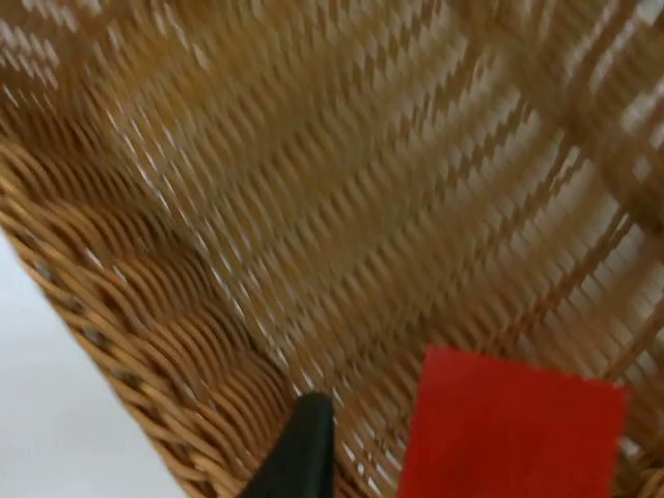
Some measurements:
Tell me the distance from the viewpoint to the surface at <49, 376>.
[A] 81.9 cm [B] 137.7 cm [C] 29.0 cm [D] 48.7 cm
C
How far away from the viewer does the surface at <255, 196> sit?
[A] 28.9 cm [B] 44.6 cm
A
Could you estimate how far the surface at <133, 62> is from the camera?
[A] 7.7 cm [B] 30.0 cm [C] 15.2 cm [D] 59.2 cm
B
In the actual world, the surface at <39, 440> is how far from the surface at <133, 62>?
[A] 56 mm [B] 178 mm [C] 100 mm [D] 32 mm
B
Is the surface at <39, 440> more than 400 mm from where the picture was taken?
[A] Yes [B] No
B
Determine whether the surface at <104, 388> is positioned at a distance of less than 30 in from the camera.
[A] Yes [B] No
A
